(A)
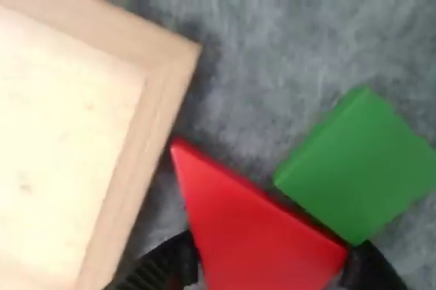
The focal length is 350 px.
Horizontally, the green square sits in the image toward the right.
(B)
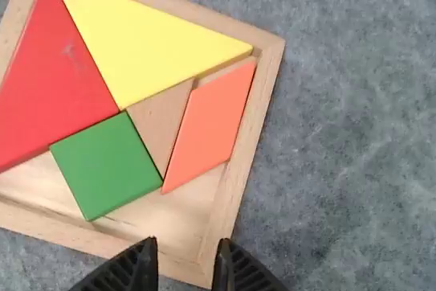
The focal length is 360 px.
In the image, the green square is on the left.
